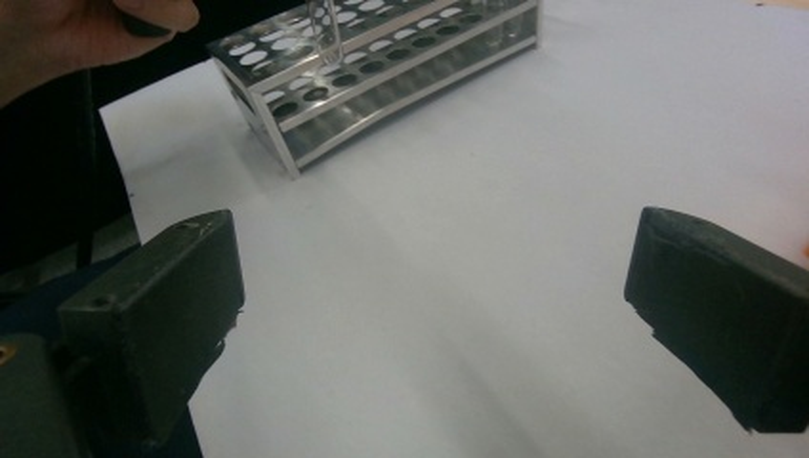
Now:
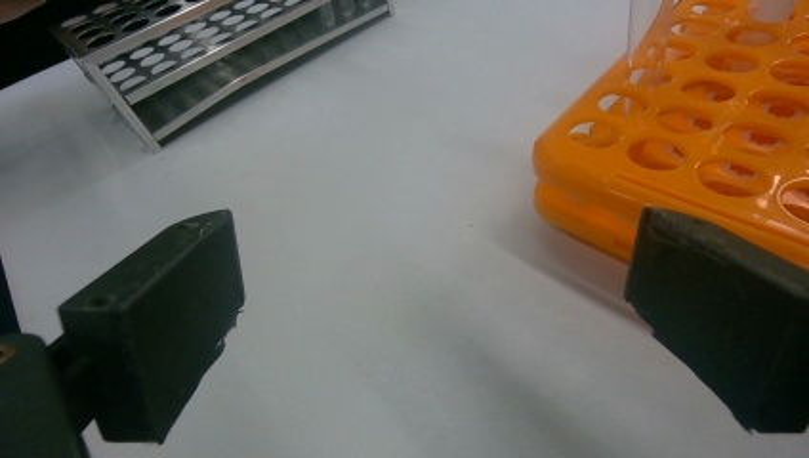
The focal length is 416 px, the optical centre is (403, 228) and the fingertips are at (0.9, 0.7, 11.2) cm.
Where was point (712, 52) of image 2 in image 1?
out of view
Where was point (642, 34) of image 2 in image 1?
out of view
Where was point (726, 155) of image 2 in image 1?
out of view
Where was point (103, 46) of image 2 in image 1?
[270, 76]
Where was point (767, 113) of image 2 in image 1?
out of view
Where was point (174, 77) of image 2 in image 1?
[326, 106]
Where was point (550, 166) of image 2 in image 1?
out of view
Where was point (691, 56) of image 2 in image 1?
out of view
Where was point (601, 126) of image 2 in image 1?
out of view
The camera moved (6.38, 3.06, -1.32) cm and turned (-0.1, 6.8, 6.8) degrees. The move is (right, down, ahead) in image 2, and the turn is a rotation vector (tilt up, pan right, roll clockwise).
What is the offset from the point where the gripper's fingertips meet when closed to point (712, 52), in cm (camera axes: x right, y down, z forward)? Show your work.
In image 1: out of view, so can't triangulate
Depth ≈ 17.2 cm
Right of the camera ≈ 12.9 cm
Down from the camera ≈ -7.4 cm
From the fingertips = (right, down, depth) - fingertips = (12.9, -7.4, 17.2) - (0.9, 0.7, 11.2) = (12.0, -8.1, 6.0) cm
Is that point where the fingertips would close? no
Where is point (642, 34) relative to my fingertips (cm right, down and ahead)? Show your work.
In image 1: out of view, so can't triangulate
Depth ≈ 15.8 cm
Right of the camera ≈ 9.2 cm
Down from the camera ≈ -7.5 cm
From the fingertips = (right, down, depth) - fingertips = (9.2, -7.5, 15.8) - (0.9, 0.7, 11.2) = (8.3, -8.2, 4.6) cm
Is that point where the fingertips would close? no
